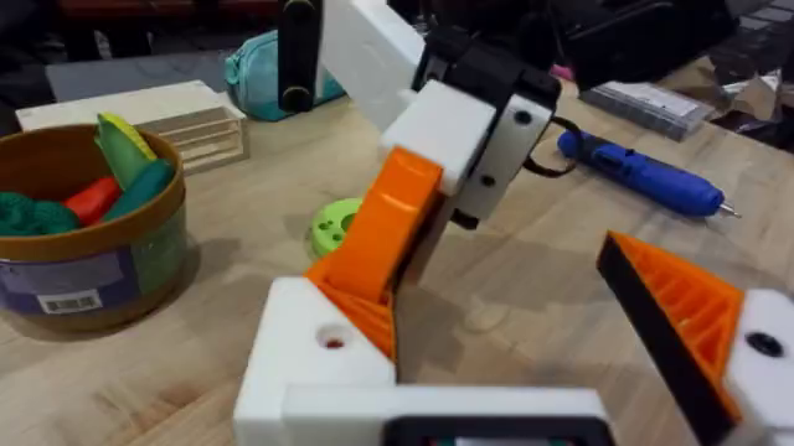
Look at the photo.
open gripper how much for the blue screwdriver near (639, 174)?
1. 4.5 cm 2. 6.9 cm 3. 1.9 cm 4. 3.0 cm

1

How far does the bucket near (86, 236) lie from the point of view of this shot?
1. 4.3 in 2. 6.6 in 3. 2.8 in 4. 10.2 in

4

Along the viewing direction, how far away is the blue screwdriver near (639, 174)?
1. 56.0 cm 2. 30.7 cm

1

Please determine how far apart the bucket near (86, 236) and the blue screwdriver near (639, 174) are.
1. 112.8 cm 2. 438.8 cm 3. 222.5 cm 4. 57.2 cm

4

